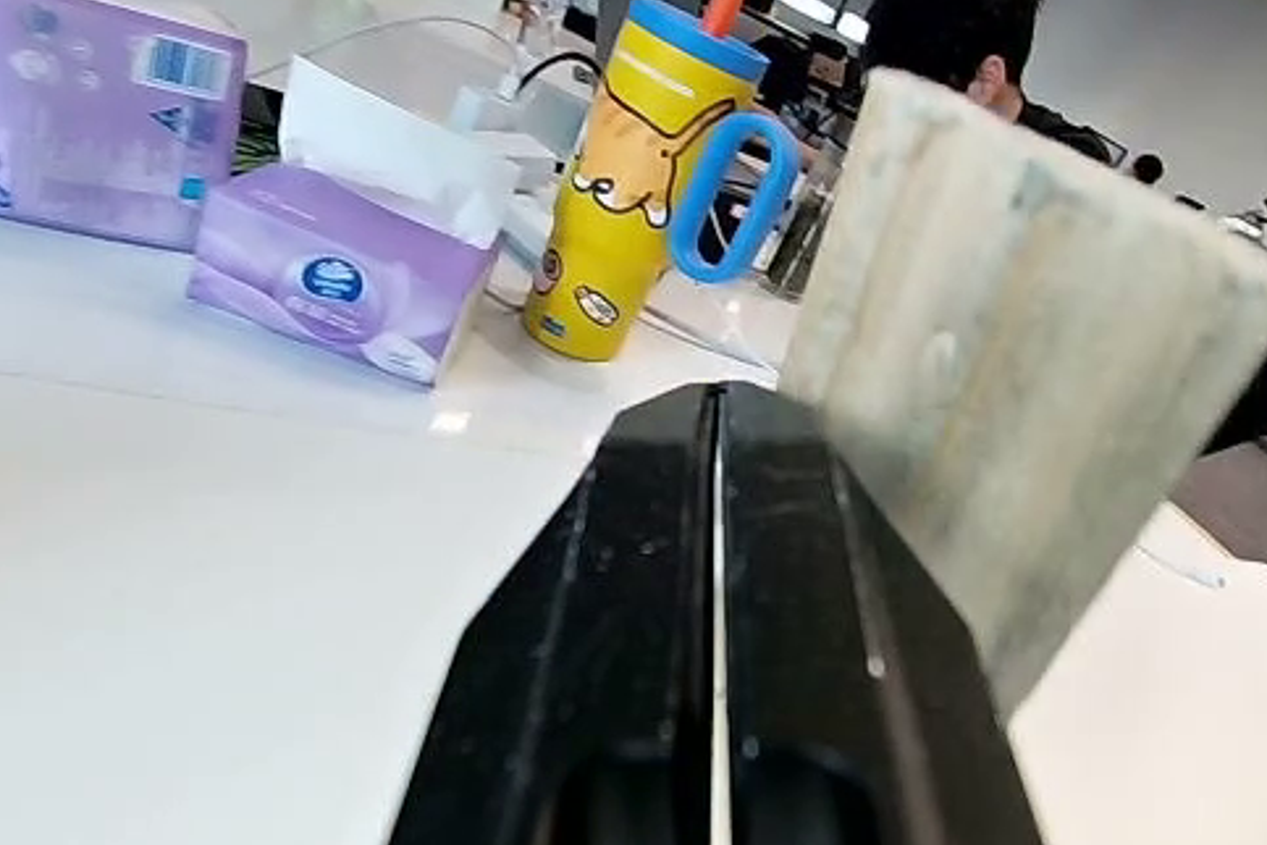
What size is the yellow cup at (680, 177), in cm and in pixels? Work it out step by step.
True size ≈ 20.1 cm
Opposite edges: (613, 358), (733, 39)
Size in the image = √((733 - 613)² + (358 - 39)²) = 341 px
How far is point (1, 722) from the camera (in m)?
0.20
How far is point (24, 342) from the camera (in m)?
0.30
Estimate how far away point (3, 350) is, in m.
0.30
